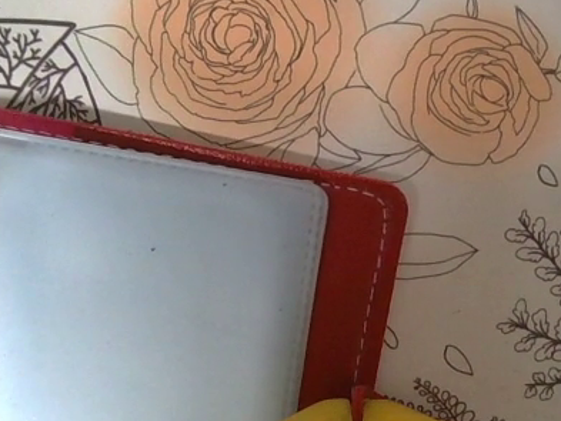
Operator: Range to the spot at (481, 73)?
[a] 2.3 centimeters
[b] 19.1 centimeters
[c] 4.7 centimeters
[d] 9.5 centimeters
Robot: d
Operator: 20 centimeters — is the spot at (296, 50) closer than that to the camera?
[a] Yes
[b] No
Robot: a
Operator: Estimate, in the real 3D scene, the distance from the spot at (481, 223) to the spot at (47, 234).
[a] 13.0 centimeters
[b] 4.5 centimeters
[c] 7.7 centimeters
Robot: c
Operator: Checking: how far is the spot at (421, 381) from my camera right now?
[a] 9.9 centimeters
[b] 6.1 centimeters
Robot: a
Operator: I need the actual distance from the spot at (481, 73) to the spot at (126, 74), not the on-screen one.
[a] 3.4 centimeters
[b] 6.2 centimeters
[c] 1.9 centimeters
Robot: b
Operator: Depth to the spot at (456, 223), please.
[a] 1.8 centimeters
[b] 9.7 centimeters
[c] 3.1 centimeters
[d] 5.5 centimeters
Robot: b
